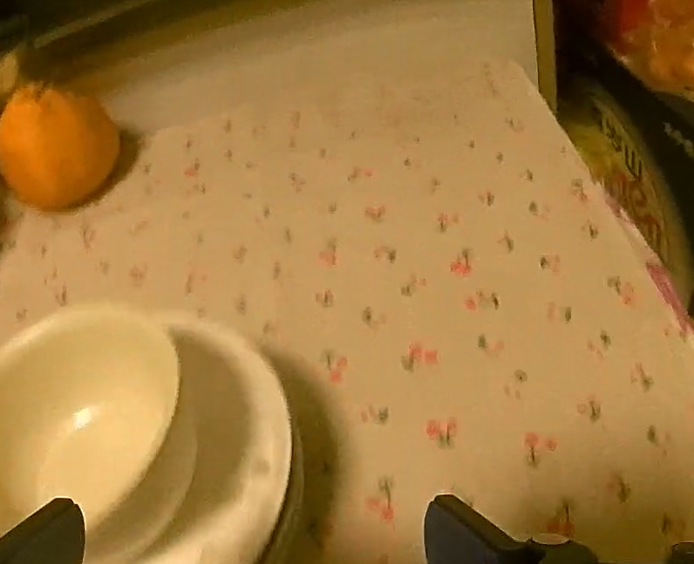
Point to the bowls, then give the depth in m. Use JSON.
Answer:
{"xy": [71, 417], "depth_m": 0.267}

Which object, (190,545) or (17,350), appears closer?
(190,545)

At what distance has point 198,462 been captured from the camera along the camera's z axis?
24.9cm

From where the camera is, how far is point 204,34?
485mm

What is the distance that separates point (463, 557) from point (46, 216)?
0.441 m

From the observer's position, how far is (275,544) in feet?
0.699

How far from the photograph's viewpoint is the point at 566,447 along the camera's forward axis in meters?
0.261

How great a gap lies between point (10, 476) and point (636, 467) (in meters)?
0.267

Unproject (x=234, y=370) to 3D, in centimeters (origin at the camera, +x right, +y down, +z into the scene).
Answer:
(-4.7, 3.7, 26.7)

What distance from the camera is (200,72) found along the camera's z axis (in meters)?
0.503

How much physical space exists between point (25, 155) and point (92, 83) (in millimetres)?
109

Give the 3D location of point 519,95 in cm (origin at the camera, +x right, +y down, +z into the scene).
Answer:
(12.5, -13.4, 44.4)

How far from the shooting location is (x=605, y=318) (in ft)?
0.988

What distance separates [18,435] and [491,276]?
0.802ft

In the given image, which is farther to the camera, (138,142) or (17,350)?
(138,142)

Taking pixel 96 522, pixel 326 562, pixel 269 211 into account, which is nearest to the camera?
pixel 96 522

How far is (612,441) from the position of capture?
258mm

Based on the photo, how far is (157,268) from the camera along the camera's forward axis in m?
0.393
